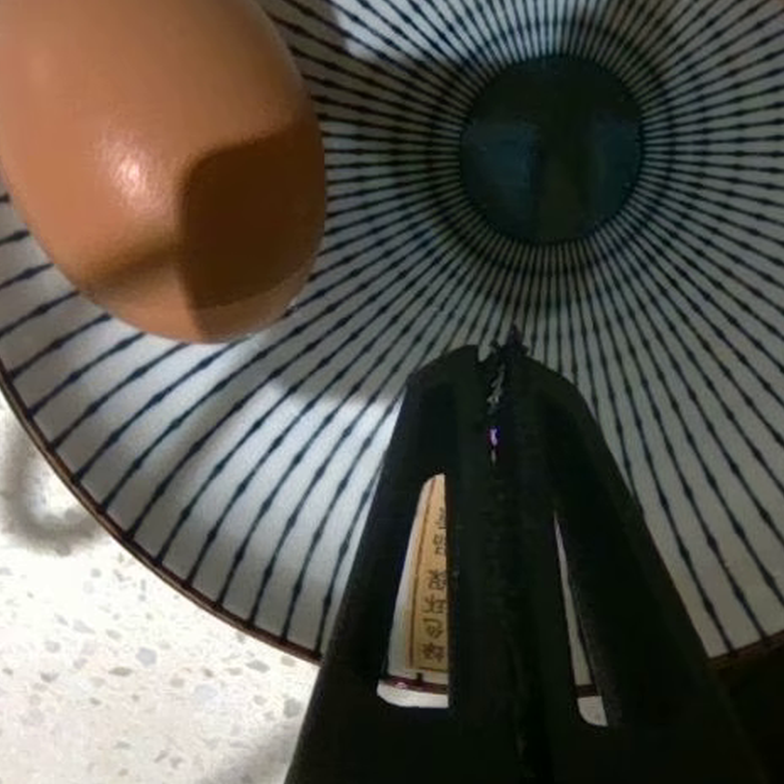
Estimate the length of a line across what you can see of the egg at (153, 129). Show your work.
Physical span ≈ 4.1 cm
Endpoints: (14, 199), (292, 60)
Apparent span = sqrt((292 - 14)^2 + (199 - 60)^2) = 311 px
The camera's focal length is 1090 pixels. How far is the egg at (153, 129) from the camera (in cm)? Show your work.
Distance = focal length * physical span / apparent span = 1090 * 4.1 / 311 = 14.4 cm
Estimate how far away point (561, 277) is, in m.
0.184
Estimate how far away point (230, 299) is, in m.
0.149
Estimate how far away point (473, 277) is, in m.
0.183
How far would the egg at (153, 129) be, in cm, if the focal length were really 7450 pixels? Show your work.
Distance = focal length * physical span / apparent span = 7450 * 4.1 / 311 = 98.2 cm
